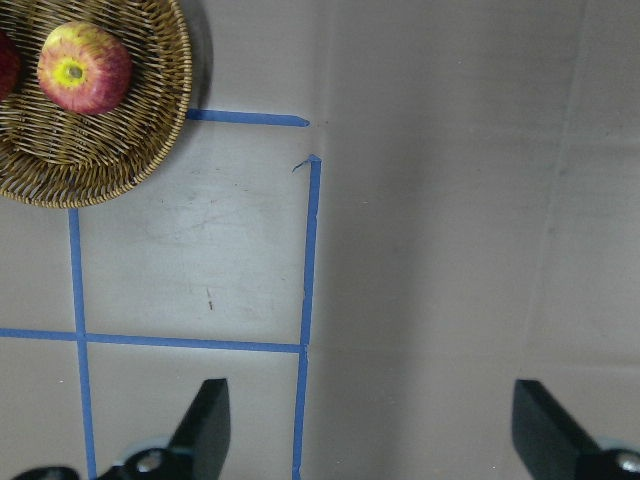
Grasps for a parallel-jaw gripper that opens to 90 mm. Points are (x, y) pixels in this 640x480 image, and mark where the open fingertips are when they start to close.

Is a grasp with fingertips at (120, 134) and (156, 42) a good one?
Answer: No

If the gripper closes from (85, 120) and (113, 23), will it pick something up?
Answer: Yes

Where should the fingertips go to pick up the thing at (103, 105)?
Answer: [[91, 124], [97, 13]]

